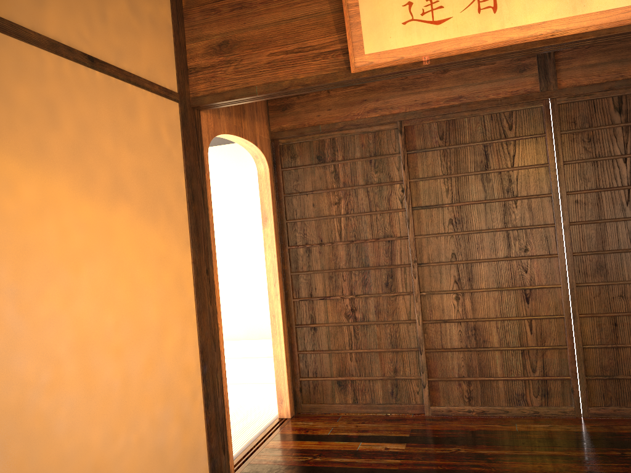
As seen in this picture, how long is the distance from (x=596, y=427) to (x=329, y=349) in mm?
1733

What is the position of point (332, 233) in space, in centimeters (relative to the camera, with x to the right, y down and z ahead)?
(12, 9, 392)

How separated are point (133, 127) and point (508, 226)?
7.83 feet

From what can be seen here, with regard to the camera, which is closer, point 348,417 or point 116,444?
point 116,444

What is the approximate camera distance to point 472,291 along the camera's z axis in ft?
11.7

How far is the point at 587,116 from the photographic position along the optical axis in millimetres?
3401

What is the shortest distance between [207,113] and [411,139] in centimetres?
141

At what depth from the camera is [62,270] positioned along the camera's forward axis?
74.8 inches

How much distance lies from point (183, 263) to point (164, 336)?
38cm

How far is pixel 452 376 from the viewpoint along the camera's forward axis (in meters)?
3.63

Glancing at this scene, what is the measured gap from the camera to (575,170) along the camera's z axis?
342 centimetres

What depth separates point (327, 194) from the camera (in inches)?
155

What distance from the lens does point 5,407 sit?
163 centimetres

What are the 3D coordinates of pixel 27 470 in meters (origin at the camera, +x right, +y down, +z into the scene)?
(-0.89, 0.77, 1.68)

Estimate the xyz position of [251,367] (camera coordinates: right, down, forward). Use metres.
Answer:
(-0.65, 1.49, 5.52)

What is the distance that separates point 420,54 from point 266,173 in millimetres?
1686

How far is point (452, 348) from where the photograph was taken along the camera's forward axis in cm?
362

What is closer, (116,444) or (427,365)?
(116,444)

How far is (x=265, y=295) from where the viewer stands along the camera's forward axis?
711 cm

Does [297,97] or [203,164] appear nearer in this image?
[203,164]

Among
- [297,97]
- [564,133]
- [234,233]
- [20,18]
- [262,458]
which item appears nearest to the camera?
[20,18]

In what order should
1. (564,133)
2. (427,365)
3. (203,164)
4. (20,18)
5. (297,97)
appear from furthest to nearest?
(297,97), (427,365), (564,133), (203,164), (20,18)

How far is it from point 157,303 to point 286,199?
174 cm
